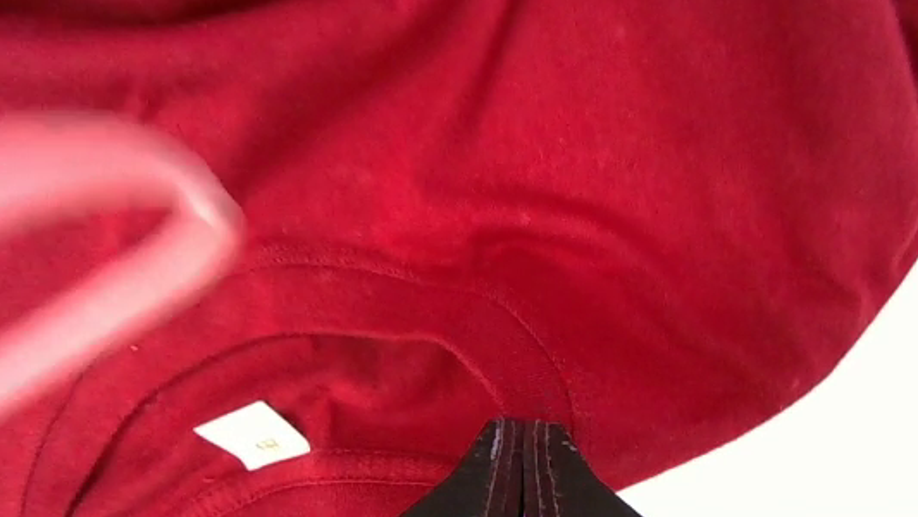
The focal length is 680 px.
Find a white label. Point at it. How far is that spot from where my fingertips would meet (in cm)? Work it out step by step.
Where the fingertips would meet: at (524, 437), depth ≈ 14.9 cm
White label: at (252, 431), depth ≈ 21.0 cm
Ahead = object depth - fingertip depth = 21.0 - 14.9 = 6.1 cm
Right of the fingertips ≈ -8.5 cm
Down from the fingertips ≈ 0.7 cm
Straight-line distance = sqrt(ahead^2 + right^2 + down^2) = sqrt(6.1^2 + (-8.5)^2 + 0.7^2) = 10.5 cm
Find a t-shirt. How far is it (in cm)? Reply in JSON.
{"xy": [601, 185], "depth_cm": 18.4}
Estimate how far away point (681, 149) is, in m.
0.181
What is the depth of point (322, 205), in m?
0.187
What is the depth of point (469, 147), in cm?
18.1
